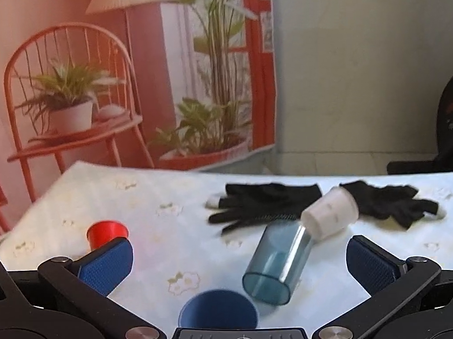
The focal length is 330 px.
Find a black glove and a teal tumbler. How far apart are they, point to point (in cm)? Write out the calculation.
Black glove: at (248, 204), depth ≈ 55.0 cm
Teal tumbler: at (275, 268), depth ≈ 36.7 cm
Offset across the image ≈ 5.8 cm
Depth offset = 55.0 - 36.7 = 18.3 cm
Distance = √(offset across the image² + depth offset²) = √(5.8² + 18.3²) = 19.2 cm
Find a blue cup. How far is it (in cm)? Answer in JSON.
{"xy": [224, 309], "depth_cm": 28.3}
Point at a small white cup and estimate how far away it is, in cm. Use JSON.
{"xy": [334, 210], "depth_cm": 45.6}
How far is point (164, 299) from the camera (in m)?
0.402
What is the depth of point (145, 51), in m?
0.934
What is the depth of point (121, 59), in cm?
90.9
